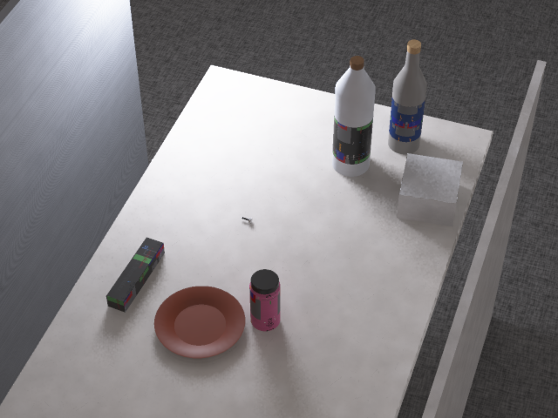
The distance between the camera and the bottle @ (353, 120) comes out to 2.6 meters.
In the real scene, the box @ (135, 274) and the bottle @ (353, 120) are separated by 0.6 meters, point to point.
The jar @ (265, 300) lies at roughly 2.3 meters from the camera.
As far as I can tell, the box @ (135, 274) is 2.4 meters from the camera.
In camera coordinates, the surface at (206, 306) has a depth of 2.4 meters.
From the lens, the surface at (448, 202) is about 2.5 meters away.
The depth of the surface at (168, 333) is 2.4 meters.
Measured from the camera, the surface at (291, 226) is 2.6 meters away.
